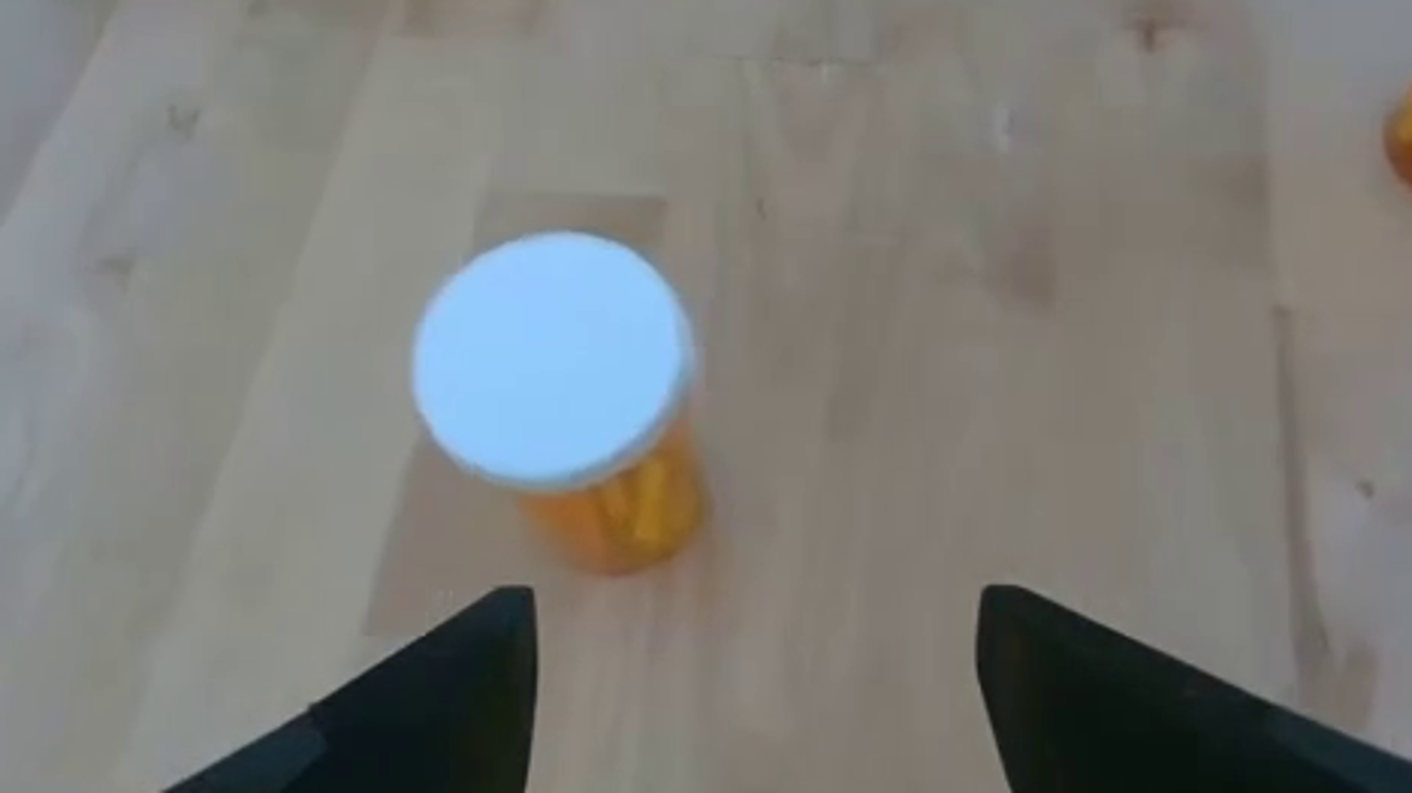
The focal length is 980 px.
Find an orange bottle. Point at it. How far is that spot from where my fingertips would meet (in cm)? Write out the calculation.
Where the fingertips would meet: at (765, 635), depth ≈ 11.0 cm
Orange bottle: at (562, 399), depth ≈ 15.2 cm
Forward = object depth − fingertip depth = 15.2 − 11.0 = 4.2 cm
Right of the fingertips ≈ -2.8 cm
Down from the fingertips ≈ -2.9 cm
Distance = √(forward² + right² + down²) = √(4.2² + (-2.8)² + (-2.9)²) = 5.8 cm
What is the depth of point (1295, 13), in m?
0.24
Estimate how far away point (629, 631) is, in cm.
20.3
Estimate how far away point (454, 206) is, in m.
0.25
